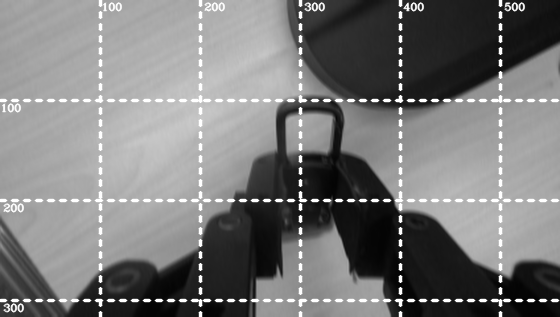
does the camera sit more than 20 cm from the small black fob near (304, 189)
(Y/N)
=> N
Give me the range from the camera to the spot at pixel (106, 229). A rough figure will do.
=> 21 cm
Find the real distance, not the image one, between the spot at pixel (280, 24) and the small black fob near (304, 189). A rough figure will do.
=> 14 cm
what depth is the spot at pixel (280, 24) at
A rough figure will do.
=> 20 cm
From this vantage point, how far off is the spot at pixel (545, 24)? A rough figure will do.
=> 21 cm
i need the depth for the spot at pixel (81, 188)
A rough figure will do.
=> 21 cm
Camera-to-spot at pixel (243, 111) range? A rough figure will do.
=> 21 cm
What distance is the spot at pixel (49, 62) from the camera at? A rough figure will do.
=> 19 cm
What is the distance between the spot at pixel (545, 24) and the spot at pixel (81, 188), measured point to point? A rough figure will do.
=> 36 cm
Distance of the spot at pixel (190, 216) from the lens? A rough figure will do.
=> 21 cm
